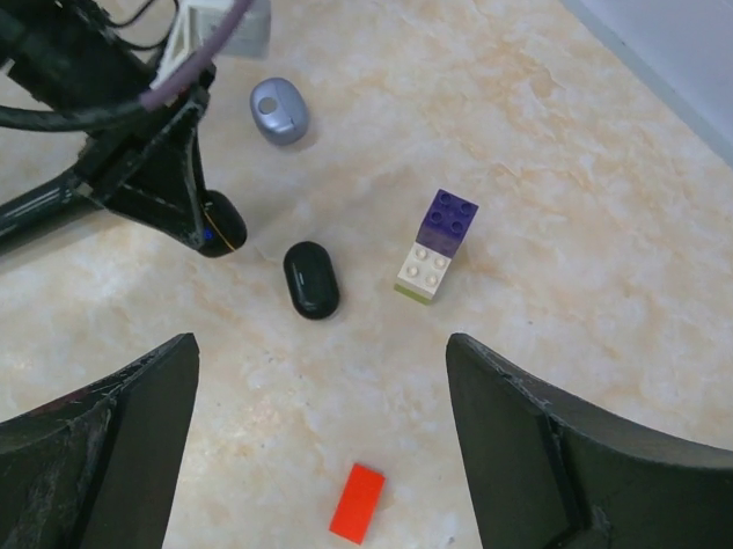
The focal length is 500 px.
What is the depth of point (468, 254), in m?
0.433
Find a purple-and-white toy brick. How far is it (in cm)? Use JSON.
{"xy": [449, 213], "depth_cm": 36.0}
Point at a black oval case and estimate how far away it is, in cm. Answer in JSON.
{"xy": [309, 273], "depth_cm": 40.6}
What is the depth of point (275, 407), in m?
0.400
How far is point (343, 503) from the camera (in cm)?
36.8
